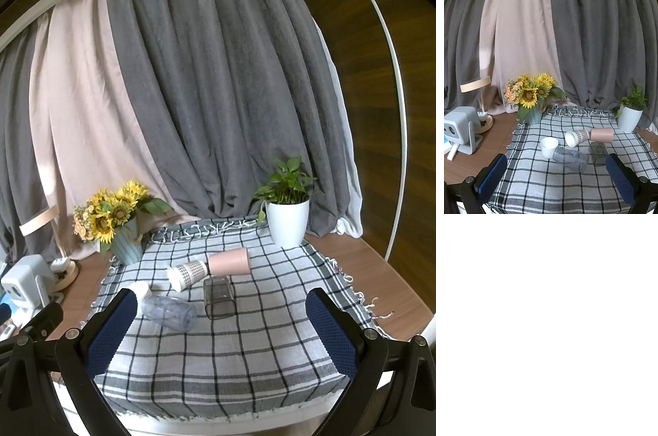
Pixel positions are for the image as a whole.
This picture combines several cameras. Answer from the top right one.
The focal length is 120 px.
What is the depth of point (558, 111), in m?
0.762
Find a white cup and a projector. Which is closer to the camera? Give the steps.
White cup: at (548, 147), depth ≈ 46.4 cm
Projector: at (460, 128), depth ≈ 35.4 cm
Depths: 35.4 < 46.4
Closer: projector
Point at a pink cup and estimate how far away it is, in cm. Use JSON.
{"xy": [602, 135], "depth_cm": 51.6}
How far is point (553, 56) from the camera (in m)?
0.639
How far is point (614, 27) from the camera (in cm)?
43.5
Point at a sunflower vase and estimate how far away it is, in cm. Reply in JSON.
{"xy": [532, 114], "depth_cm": 62.6}
